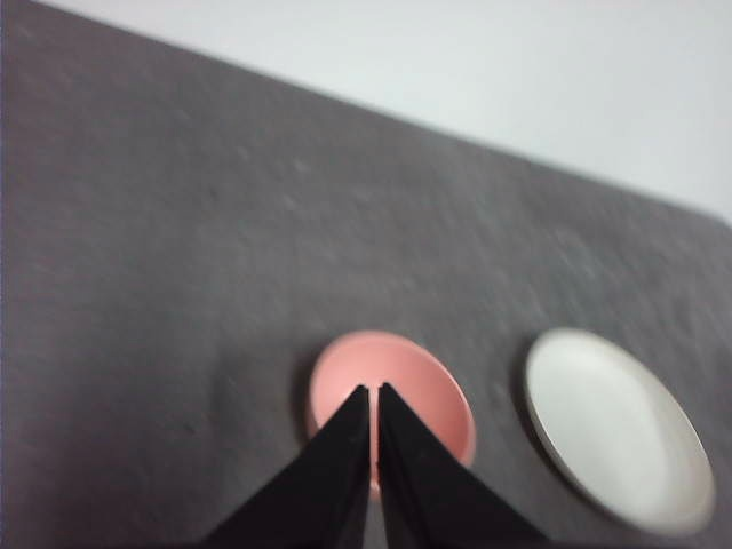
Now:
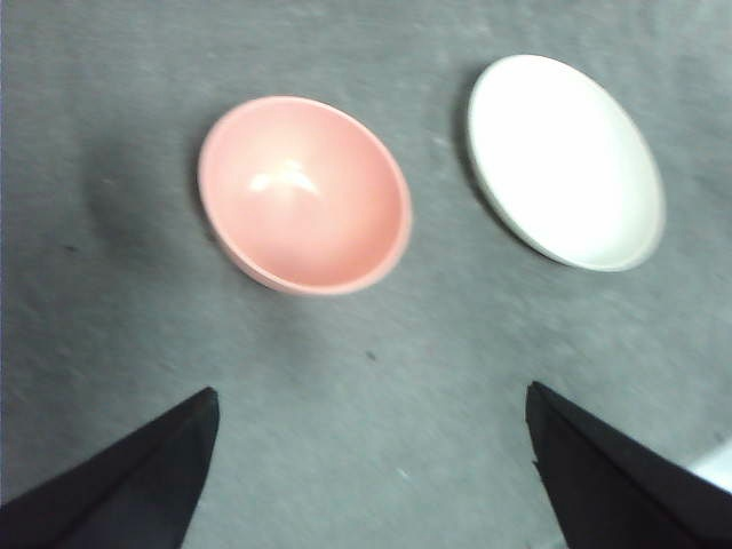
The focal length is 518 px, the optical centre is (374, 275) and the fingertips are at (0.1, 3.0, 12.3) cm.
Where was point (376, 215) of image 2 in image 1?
[447, 437]
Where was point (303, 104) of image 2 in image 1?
[397, 342]
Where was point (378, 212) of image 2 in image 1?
[448, 434]
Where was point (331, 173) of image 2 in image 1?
[414, 398]
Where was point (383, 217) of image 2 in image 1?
[451, 440]
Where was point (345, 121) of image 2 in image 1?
[429, 359]
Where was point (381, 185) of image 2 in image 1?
[453, 414]
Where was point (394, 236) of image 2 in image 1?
[458, 458]
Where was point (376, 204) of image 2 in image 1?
[447, 428]
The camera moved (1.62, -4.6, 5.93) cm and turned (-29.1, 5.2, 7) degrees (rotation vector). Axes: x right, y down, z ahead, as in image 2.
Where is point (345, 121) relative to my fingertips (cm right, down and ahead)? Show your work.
In image 1: (429, 359)
Lens distortion: small
With the camera's turn undone = (429, 359) rotated by (29.1, -5.2, -7) degrees = (376, 83)
Parallax in y = 83 - 121 = -38 px
Pixels from centre = 83 - 275 = -192 px
Depth = (focal length * move down - pixels from centre * move ahead) / parallax = (518 * (-4.6) - (-192) * 5.93) / (-38) = (-2382.8 - (-1138.56)) / (-38) = -1244.24 / (-38) = 32.7 cm
Right of the camera = (x - centre x) * depth / focal length = (345 - 374) * 32.7 / 518 = -1.8 cm
Down from the camera = (y - centre y) * depth / focal length = (121 - 275) * 32.7 / 518 = -9.7 cm
Offset = (right, down, depth) - fingertips = (-1.8, -9.7, 32.7) - (0.1, 3.0, 12.3) = (-1.9, -12.7, 20.4) cm
Would the fingertips close on that exact spot? no
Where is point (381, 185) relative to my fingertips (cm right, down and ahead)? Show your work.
In image 1: (453, 414)
Lens distortion: small
With the camera's turn undone = (453, 414) rotated by (29.1, -5.2, -7) degrees = (404, 138)
Parallax in y = 138 - 185 = -47 px
Pixels from centre = 138 - 275 = -137 px
Depth = (focal length * move down - pixels from centre * move ahead) / parallax = (518 * (-4.6) - (-137) * 5.93) / (-47) = (-2382.8 - (-812.41)) / (-47) = -1570.39 / (-47) = 33.4 cm
Right of the camera = (x - centre x) * depth / focal length = (381 - 374) * 33.4 / 518 = 0.5 cm
Down from the camera = (y - centre y) * depth / focal length = (185 - 275) * 33.4 / 518 = -5.8 cm
Offset = (right, down, depth) - fingertips = (0.5, -5.8, 33.4) - (0.1, 3.0, 12.3) = (0.4, -8.8, 21.1) cm
Would the fingertips close on that exact spot? no
